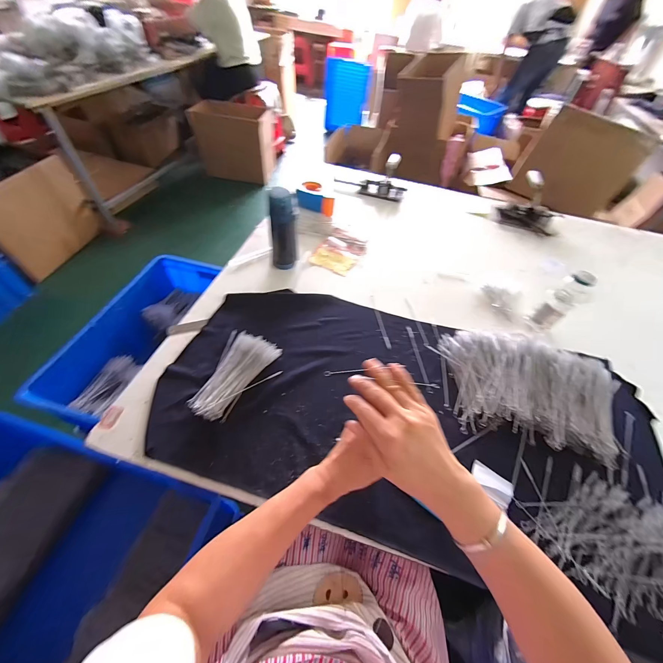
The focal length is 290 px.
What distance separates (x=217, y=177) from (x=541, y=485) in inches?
95.01

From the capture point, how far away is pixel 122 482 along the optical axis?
81.2 cm

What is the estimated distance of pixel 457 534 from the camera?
0.921 feet

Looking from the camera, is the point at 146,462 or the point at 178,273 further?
the point at 178,273

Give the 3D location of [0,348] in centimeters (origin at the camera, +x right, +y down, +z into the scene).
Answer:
(-154.4, 7.8, 133.6)

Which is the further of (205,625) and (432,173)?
(432,173)

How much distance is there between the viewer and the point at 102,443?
1.517 ft

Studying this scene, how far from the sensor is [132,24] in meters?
1.400

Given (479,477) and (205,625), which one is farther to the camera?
(479,477)

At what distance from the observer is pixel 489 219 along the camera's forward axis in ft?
3.234

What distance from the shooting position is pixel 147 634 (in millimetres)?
256

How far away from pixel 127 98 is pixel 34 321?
141.4 centimetres

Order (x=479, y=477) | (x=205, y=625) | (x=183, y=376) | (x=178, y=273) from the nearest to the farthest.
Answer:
(x=205, y=625) < (x=479, y=477) < (x=183, y=376) < (x=178, y=273)

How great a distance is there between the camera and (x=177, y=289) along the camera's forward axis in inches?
39.77

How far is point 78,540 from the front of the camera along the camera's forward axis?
72.6cm

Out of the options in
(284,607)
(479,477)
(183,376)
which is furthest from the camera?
(183,376)

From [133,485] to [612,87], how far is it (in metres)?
3.070

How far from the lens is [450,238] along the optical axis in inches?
34.65

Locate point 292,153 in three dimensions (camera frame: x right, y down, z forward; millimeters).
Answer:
(-319, -1462, 2359)

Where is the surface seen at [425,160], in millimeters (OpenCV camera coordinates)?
(601, -1086, 1823)

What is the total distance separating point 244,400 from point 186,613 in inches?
11.61

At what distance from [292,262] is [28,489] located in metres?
0.848

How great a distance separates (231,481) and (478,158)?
230.1 cm
